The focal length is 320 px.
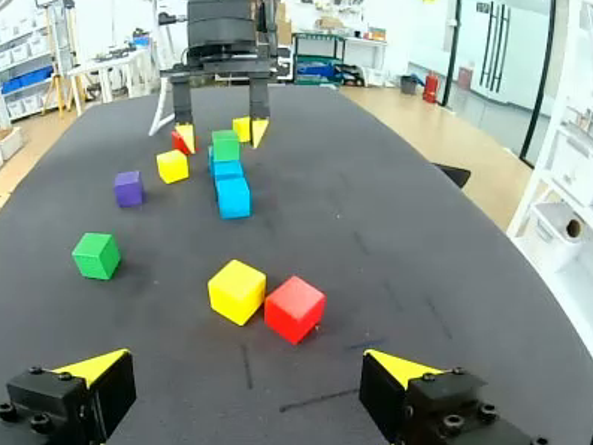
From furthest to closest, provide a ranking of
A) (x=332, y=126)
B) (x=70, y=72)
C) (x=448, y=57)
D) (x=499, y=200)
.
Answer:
(x=448, y=57)
(x=499, y=200)
(x=70, y=72)
(x=332, y=126)

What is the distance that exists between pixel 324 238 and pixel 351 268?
45mm

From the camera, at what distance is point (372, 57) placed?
4.704 metres

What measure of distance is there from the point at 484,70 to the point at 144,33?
4282mm

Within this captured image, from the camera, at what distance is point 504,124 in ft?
10.753

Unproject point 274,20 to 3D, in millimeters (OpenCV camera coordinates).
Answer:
(-139, -1765, 2334)

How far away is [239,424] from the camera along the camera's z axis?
0.160m

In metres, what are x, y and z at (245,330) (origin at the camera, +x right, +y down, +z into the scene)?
(-0.036, 0.078, 0.217)

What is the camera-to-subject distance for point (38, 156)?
85.33 inches

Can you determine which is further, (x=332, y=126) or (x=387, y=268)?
(x=332, y=126)

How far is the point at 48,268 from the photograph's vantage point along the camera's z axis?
0.782ft

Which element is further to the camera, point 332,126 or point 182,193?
point 332,126

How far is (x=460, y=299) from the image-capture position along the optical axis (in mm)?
258

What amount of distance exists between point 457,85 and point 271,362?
5.024 meters

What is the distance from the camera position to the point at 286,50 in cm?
332.7

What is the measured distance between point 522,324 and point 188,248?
13.04 inches

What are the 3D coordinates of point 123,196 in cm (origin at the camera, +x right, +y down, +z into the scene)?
(-19.4, -3.2, 31.8)

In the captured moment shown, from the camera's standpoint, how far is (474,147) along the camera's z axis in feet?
9.907

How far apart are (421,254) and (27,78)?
4844 millimetres

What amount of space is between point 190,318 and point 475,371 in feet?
0.748

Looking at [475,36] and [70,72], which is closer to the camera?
[70,72]

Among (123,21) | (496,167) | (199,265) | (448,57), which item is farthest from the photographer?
(448,57)

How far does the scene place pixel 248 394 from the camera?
0.177 m
